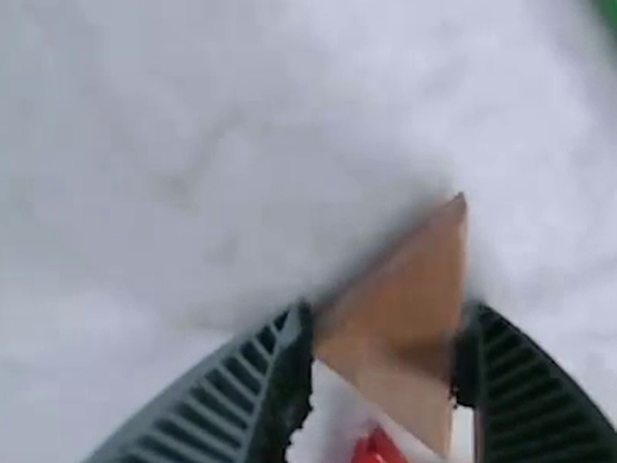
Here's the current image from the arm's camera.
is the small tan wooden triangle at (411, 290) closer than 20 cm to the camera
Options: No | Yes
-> Yes
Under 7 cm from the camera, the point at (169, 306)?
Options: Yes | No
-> No
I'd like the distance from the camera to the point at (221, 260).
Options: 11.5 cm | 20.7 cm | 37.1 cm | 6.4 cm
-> 11.5 cm
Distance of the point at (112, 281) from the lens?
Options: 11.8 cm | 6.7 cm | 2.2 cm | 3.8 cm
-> 11.8 cm
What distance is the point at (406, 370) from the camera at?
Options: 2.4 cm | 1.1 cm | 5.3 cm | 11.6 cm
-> 11.6 cm
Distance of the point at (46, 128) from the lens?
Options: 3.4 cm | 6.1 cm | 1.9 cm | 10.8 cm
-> 10.8 cm
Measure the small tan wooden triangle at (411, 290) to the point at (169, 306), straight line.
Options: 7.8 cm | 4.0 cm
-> 4.0 cm
